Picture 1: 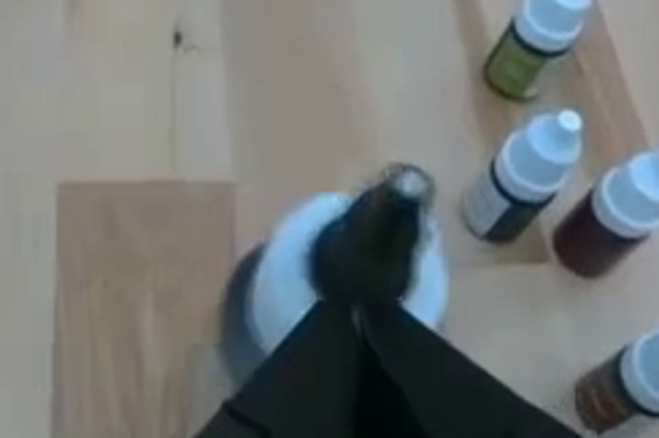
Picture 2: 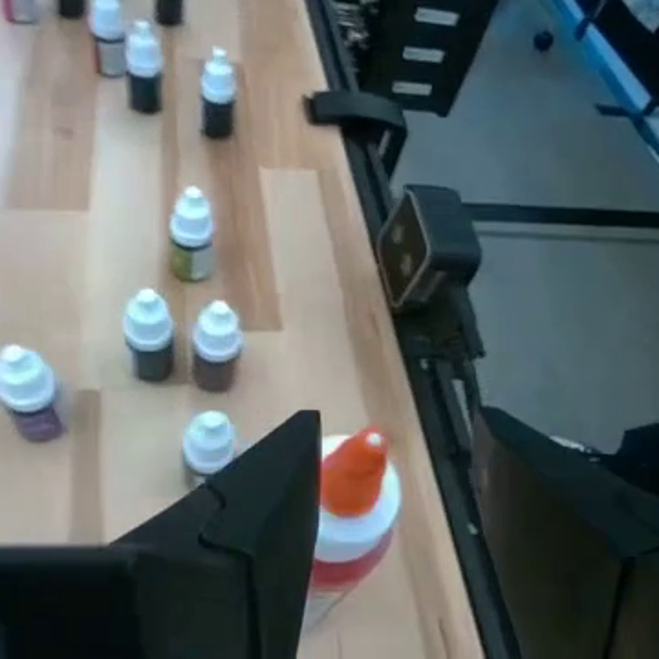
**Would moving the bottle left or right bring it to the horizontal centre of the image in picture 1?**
Left

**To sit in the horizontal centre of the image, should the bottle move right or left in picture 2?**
Right

